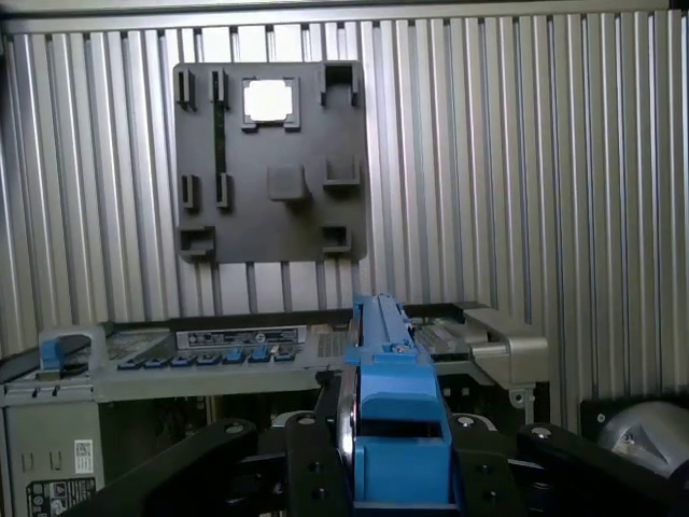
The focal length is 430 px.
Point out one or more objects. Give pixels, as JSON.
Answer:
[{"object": "disk", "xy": [387, 352]}]

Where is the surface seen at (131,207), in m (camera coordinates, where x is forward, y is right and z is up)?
(0.465, -0.232, 0.063)

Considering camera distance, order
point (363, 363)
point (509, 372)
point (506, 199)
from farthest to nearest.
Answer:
point (506, 199)
point (509, 372)
point (363, 363)

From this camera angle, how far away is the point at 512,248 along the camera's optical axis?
487mm

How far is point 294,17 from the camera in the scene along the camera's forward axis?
1.537 ft

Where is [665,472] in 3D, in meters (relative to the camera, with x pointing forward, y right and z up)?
(0.430, 0.328, -0.212)

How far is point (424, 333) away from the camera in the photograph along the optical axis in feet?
1.296

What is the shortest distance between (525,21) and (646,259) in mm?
311

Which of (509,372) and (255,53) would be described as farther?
(255,53)

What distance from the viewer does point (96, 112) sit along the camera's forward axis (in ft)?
1.512

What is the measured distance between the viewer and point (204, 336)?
455 millimetres

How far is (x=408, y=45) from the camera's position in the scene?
47.7 cm

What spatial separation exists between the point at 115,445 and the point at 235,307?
0.590 ft

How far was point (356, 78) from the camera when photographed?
17.84 inches

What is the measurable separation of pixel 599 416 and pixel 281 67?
546 millimetres

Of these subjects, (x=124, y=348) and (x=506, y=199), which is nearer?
(x=124, y=348)

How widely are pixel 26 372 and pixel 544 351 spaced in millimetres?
397

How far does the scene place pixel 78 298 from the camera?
18.34 inches
